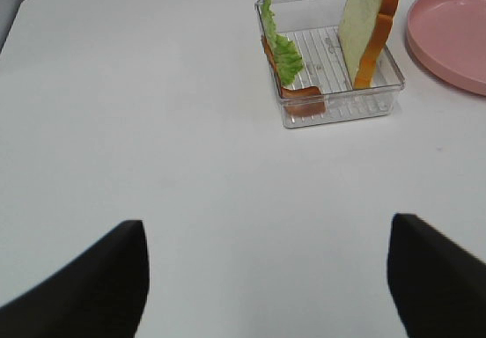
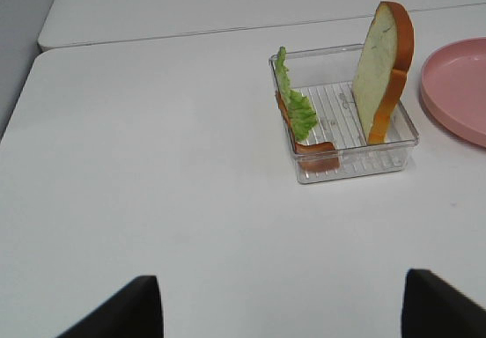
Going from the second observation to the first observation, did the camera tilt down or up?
down
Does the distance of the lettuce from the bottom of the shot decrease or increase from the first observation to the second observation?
decrease
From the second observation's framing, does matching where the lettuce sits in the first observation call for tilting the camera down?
yes
